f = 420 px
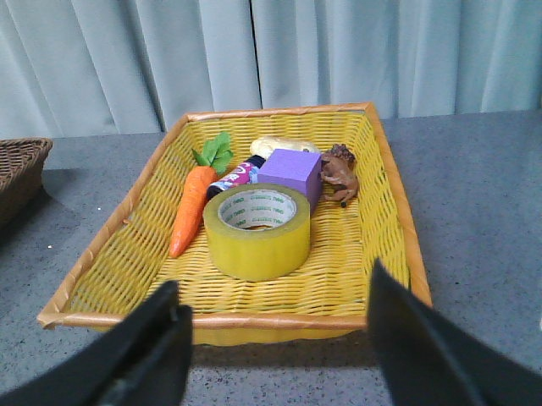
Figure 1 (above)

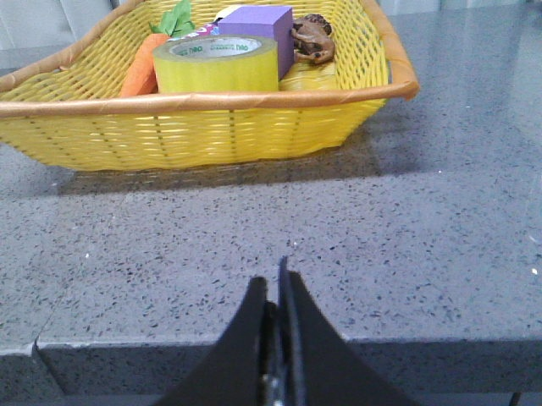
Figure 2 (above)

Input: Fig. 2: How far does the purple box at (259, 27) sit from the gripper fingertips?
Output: 35.2cm, roughly.
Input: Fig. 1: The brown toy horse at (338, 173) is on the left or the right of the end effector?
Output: Right, as far as I can tell.
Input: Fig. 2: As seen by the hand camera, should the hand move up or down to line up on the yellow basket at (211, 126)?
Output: Nudge it up.
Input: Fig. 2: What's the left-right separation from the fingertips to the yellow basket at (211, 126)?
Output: Roughly 4.1cm to the left for the yellow basket at (211, 126).
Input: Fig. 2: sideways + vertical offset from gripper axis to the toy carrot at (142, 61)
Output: The move is 13.6cm to the left and 4.7cm up.
